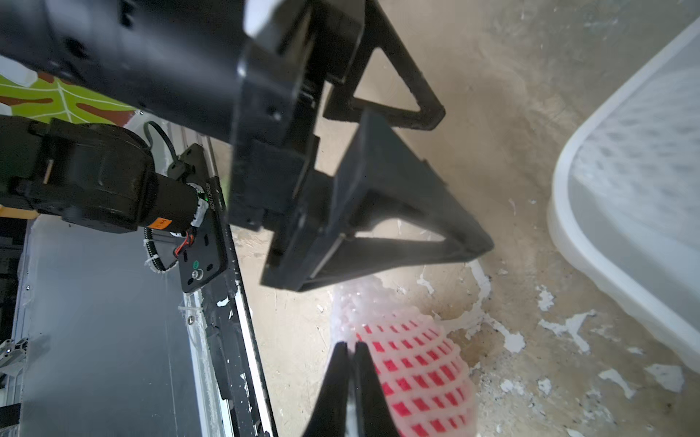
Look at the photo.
Judging by eye, pixel (x=455, y=226) is 8.1 cm from the camera.
In this photo, of pixel (x=558, y=170) and pixel (x=58, y=347), the one closer to the camera is pixel (x=558, y=170).
The distance from the camera to pixel (x=166, y=333) is 31.7 cm.
In camera coordinates, pixel (x=251, y=125) has a depth of 6.3 cm.
The distance from the camera to pixel (x=478, y=251) is 10.1 cm.
The z-distance from the camera to pixel (x=280, y=395) is 23.7 cm.
